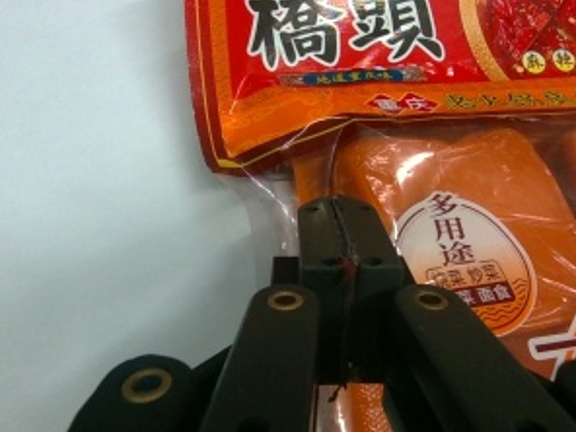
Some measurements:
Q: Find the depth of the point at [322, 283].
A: 7.6 cm
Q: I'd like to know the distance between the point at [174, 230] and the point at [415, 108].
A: 7.3 cm
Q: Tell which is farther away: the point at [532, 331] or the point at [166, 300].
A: the point at [166, 300]
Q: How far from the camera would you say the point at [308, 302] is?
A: 6.9 cm
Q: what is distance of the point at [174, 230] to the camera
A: 11.9 cm
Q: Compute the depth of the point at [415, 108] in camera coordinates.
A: 10.8 cm
